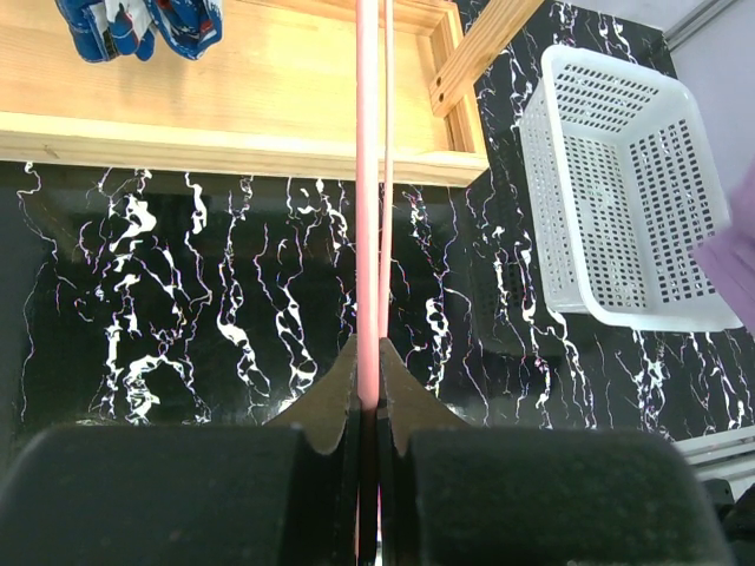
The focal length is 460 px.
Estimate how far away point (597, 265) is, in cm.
61.8
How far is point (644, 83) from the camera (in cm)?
61.2
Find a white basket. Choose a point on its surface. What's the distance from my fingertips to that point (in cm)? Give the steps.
Where the fingertips would meet: at (373, 347), depth ≈ 14.9 cm
White basket: at (625, 188), depth ≈ 68.1 cm
Forward = object depth - fingertip depth = 68.1 - 14.9 = 53.2 cm
Right of the fingertips ≈ 37.0 cm
Down from the fingertips ≈ -16.8 cm
Straight-line distance = √(forward² + right² + down²) = √(53.2² + 37.0² + (-16.8)²) = 66.9 cm
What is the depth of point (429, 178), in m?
0.54
